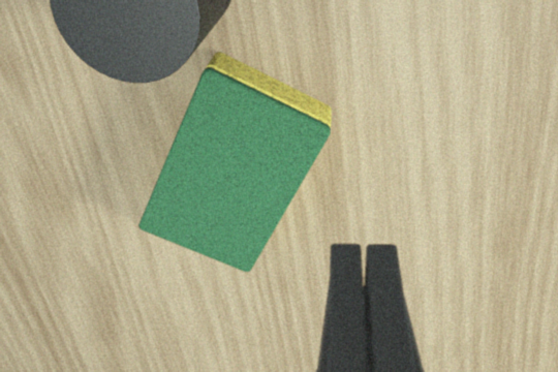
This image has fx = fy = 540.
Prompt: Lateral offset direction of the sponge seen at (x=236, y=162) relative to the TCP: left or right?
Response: Left.

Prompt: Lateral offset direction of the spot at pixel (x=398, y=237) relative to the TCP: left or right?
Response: Right.

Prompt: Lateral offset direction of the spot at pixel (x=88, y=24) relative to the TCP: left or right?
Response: Left.

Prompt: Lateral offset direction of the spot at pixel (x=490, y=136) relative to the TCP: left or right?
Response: Right.

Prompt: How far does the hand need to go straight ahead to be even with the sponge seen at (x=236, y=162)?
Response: 17.0 cm.

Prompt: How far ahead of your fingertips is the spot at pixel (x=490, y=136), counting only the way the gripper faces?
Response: 20.2 cm.

